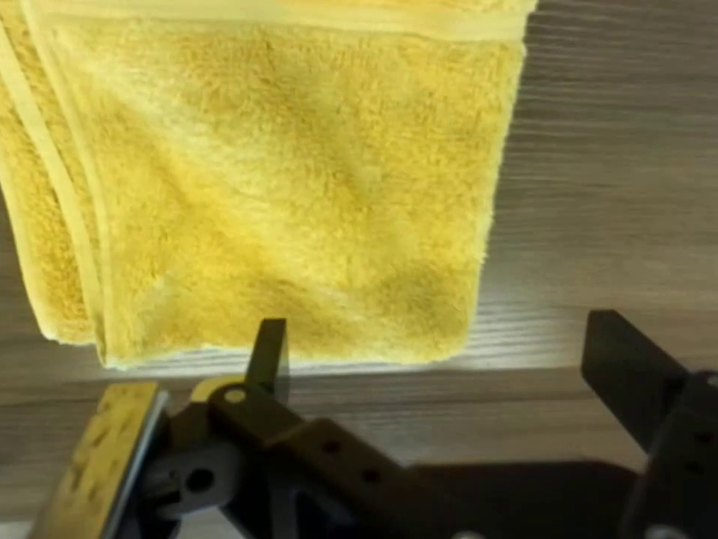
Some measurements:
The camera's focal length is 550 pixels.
Along the camera's viewing axis, the point at column 72, row 280 is 20.0cm out.
From the camera, the point at column 639, row 264 is more distant than the point at column 701, row 28 by 5.6cm.
Looking through the camera, the point at column 408, row 199 is about 19.5cm away.
Between the point at column 639, row 264 and the point at column 72, row 280, the distance is 23.4cm.
Between the point at column 543, row 254 and the point at column 176, row 61, the one closer to the camera is the point at column 176, row 61.
